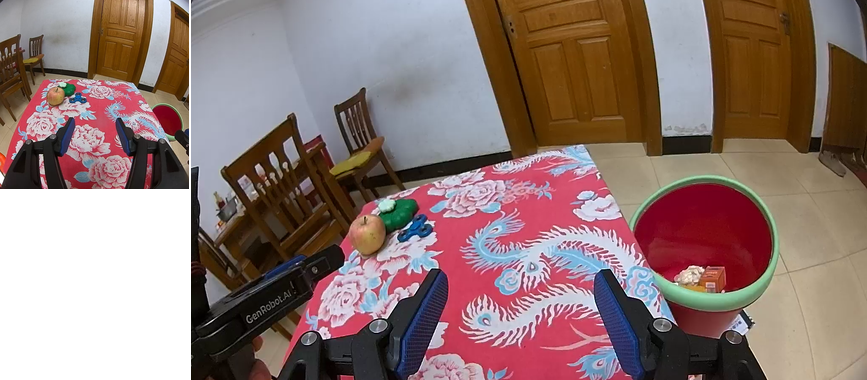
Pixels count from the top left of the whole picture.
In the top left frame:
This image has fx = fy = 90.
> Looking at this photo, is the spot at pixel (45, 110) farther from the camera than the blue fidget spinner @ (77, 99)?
no
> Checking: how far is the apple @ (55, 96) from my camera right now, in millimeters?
That's 304 mm.
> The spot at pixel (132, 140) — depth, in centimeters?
About 7.0 cm from the camera.
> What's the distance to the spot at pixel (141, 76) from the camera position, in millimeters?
It's about 1447 mm away.
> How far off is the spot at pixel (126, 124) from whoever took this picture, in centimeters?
Depth: 28.5 cm.
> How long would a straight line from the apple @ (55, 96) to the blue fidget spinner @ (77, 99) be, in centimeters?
Approximately 9.8 cm.
